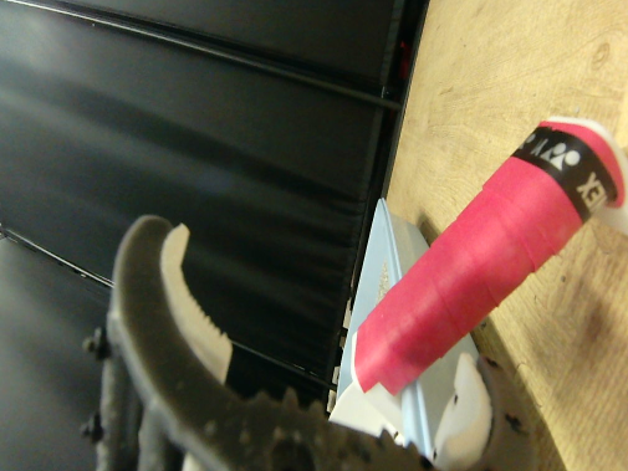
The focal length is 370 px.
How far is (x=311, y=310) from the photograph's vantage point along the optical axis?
81.9 cm

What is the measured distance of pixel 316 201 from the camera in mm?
760

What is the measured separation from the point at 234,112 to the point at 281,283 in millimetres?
373

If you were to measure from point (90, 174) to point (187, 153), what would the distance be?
278 mm

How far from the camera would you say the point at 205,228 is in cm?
82.4

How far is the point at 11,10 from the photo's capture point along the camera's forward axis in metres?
0.787

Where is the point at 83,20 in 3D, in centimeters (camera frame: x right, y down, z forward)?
(-48.4, -45.4, 74.9)

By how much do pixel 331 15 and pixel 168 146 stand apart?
0.426 meters

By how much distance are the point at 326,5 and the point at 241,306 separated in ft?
2.122

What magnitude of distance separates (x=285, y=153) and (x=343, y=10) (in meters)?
0.286

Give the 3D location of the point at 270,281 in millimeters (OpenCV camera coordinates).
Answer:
(-93, 97, 824)

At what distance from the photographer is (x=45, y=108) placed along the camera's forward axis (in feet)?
2.777

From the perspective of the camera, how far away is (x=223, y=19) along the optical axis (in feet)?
2.272

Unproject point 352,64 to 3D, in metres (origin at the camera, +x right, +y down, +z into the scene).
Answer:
(0.075, -0.326, 0.684)

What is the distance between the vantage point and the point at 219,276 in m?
0.856

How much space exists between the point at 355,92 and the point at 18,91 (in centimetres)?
79.9

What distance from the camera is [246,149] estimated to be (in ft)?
2.470

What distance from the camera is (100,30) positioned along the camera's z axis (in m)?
0.747
